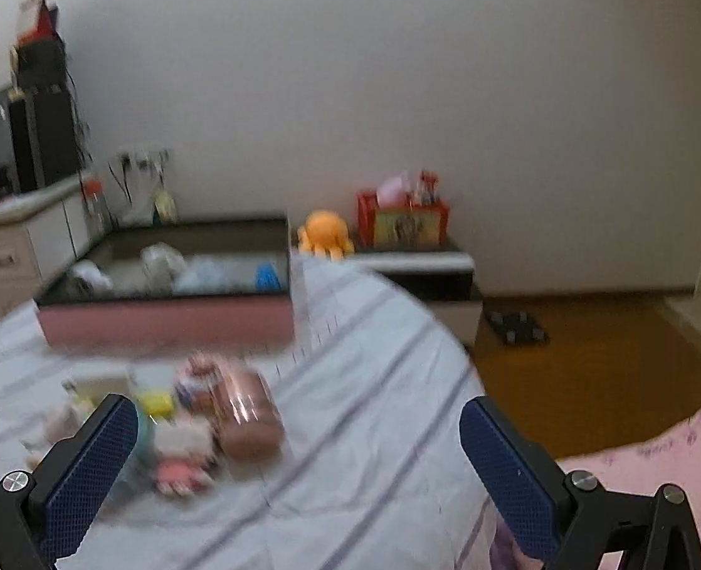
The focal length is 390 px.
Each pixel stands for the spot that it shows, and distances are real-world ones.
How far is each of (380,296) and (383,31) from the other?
127.4cm

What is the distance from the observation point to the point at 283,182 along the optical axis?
1461mm

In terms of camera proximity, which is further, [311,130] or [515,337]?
[515,337]

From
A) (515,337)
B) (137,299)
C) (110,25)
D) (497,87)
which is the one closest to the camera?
(137,299)

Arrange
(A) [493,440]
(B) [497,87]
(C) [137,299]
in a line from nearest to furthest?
(A) [493,440] < (C) [137,299] < (B) [497,87]

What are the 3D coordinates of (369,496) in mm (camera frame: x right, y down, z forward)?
(15, 129, 213)

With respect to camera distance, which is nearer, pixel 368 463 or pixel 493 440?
pixel 493 440

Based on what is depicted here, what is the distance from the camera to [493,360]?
4.846 feet

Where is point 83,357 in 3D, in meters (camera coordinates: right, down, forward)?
(-0.258, 0.072, 0.309)

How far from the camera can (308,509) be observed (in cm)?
20.2

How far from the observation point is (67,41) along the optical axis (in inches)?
40.12

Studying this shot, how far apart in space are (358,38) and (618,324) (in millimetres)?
1895

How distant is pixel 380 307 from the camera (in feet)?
1.382

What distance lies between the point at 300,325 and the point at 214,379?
125mm

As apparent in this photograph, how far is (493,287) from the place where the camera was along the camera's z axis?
1.826 m

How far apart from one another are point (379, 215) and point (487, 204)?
592mm

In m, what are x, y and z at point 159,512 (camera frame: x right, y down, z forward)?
(-0.111, 0.140, 0.185)

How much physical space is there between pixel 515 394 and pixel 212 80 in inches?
63.37

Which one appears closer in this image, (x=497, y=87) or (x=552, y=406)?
(x=552, y=406)

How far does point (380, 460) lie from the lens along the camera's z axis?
0.783 ft

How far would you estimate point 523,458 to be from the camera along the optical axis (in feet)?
0.262

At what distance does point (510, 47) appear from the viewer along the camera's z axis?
1328 millimetres

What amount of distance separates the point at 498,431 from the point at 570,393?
1.515 m
